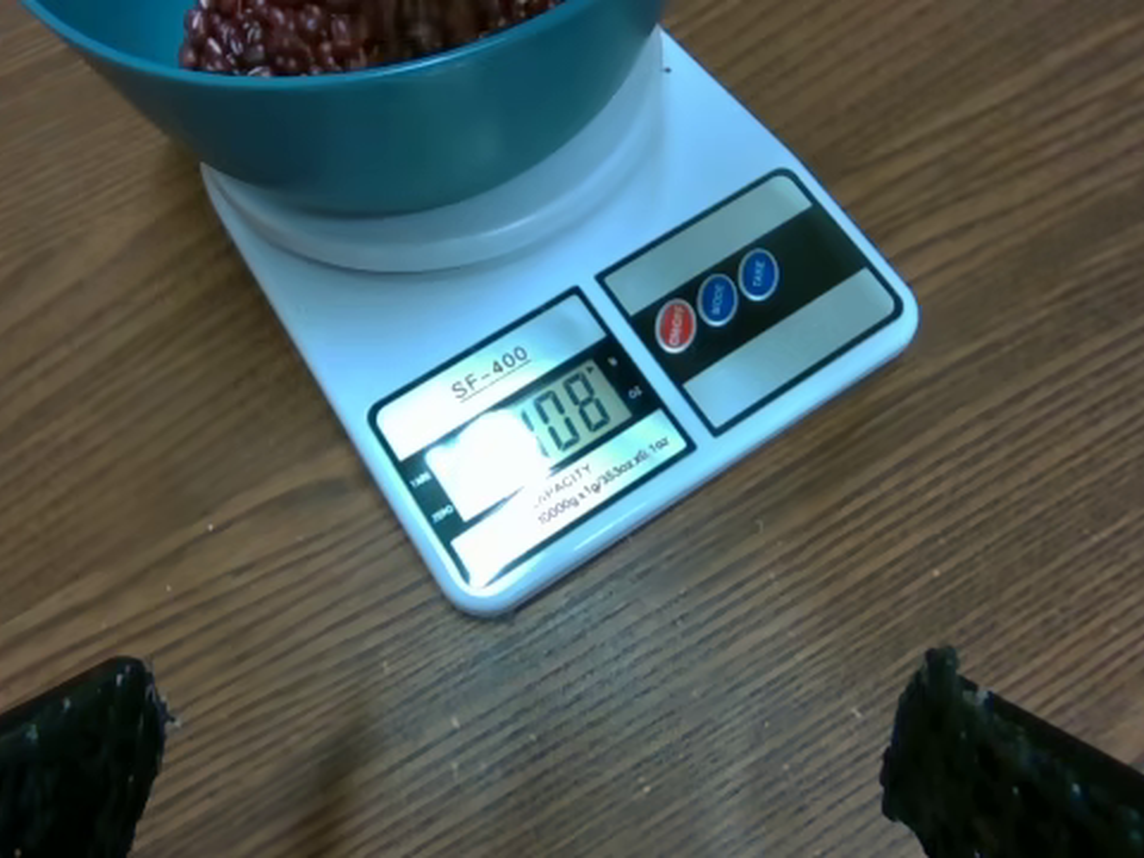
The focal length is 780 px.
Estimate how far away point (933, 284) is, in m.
0.234
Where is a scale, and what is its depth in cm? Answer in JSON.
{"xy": [575, 332], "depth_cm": 21.1}
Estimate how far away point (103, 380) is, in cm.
23.7
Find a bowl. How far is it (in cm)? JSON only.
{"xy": [396, 139], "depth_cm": 15.9}
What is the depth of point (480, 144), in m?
0.172
